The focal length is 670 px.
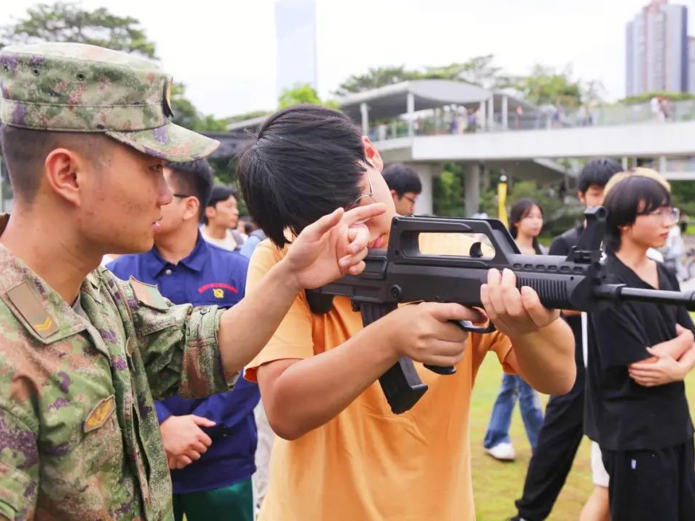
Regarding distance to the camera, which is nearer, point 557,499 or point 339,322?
point 339,322

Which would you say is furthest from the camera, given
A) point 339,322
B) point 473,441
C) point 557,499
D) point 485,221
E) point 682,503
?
point 473,441

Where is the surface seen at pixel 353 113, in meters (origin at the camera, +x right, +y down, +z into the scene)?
(0.33, -7.98, 36.16)

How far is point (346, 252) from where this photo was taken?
1.64 metres

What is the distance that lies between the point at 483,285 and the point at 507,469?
3.74 metres

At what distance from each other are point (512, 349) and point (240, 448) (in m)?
1.46

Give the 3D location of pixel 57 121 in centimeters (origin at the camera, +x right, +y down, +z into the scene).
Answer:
(-53, -26, 123)

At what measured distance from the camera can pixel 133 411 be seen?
4.68ft

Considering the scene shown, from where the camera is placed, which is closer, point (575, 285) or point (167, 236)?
point (575, 285)

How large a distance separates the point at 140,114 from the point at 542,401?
5919 mm

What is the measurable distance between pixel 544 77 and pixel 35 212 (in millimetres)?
52376

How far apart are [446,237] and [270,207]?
52 centimetres

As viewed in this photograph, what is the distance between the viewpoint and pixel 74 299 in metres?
1.40

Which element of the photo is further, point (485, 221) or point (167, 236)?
point (167, 236)

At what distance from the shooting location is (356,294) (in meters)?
1.80

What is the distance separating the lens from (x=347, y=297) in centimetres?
186

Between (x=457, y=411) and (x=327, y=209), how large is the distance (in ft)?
2.09

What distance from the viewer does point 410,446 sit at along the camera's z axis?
1722mm

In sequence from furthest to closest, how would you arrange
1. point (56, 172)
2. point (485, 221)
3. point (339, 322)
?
point (339, 322) → point (485, 221) → point (56, 172)

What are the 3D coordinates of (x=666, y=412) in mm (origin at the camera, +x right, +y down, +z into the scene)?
(1373, 653, 2876)

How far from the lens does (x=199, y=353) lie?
5.21 feet

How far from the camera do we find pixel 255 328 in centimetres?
158

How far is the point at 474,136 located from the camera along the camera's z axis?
97.5ft
